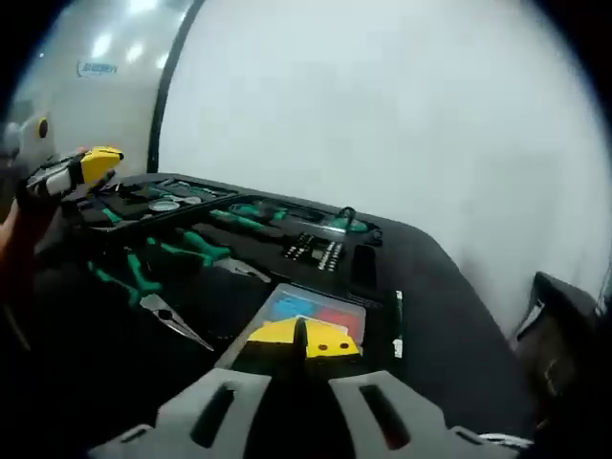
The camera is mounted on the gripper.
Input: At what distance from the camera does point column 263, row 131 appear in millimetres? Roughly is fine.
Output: 625 mm
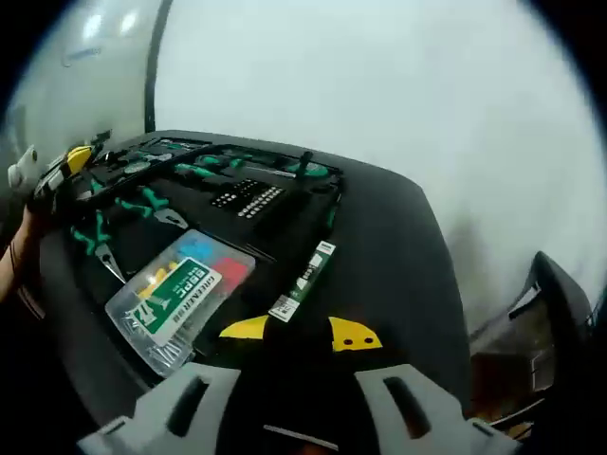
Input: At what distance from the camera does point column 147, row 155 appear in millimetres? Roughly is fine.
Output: 318 mm
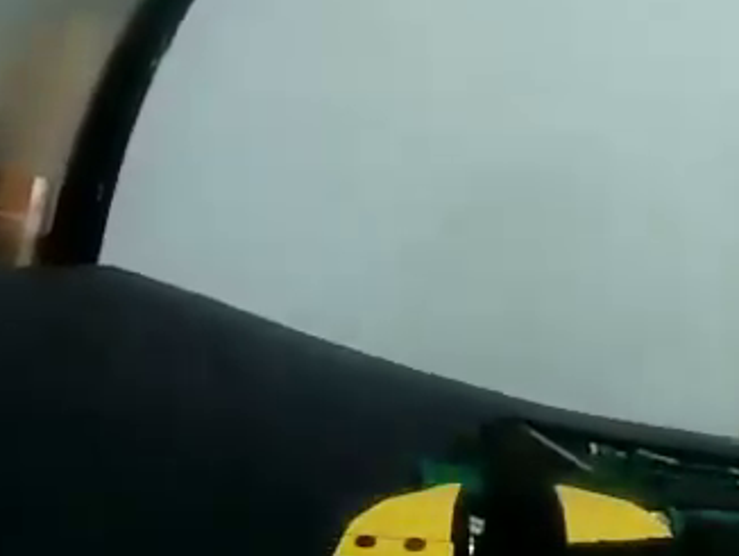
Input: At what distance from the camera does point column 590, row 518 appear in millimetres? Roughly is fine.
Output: 79 mm
